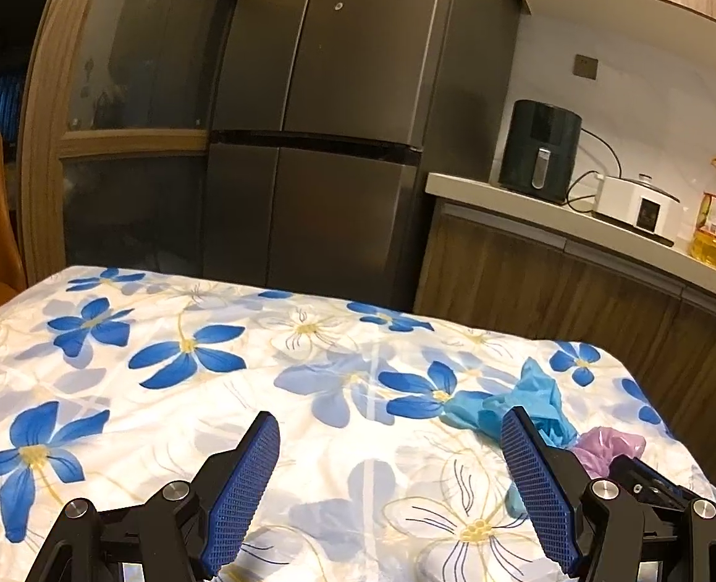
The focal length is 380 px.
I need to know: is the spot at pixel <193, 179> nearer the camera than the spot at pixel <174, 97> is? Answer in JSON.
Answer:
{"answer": false}
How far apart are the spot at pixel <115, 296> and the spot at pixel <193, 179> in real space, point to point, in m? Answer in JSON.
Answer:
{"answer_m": 0.947}
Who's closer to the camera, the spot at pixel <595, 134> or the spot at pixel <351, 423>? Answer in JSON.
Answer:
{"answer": "spot at pixel <351, 423>"}
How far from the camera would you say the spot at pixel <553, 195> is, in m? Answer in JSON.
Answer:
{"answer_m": 0.964}
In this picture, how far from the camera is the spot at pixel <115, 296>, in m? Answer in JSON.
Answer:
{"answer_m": 0.348}
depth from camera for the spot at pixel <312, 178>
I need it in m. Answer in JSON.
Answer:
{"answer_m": 0.873}
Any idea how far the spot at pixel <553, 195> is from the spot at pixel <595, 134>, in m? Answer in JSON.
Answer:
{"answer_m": 0.369}
